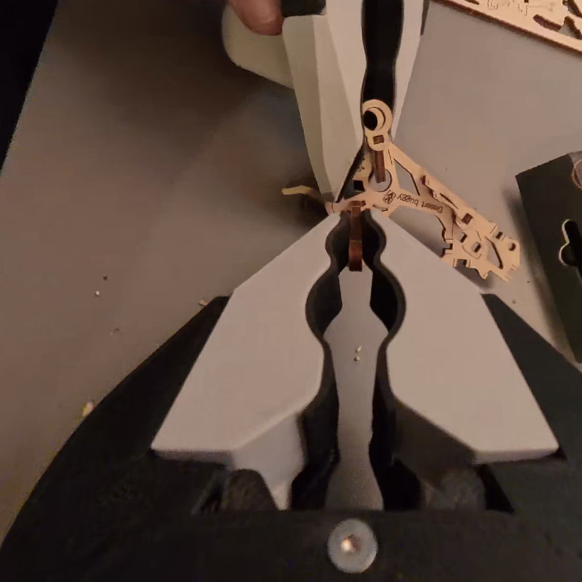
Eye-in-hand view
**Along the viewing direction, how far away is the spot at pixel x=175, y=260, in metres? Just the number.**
0.168

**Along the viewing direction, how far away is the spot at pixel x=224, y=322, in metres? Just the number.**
0.091

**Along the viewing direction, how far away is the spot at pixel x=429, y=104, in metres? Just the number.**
0.200

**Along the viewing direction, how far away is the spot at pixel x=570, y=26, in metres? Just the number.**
0.226

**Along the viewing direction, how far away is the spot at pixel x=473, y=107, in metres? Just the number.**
0.203

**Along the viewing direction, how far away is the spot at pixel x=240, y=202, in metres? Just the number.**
0.176

